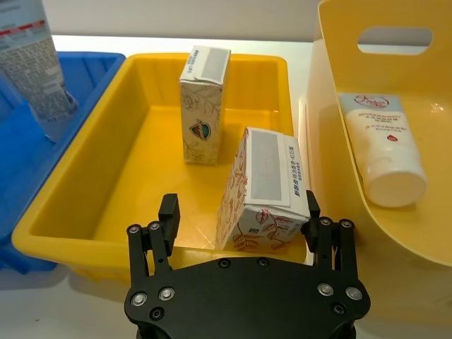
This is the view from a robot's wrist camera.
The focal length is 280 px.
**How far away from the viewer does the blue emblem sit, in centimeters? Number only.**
24.1

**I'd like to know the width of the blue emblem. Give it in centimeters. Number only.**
1.7

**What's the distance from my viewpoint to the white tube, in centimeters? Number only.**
24.4

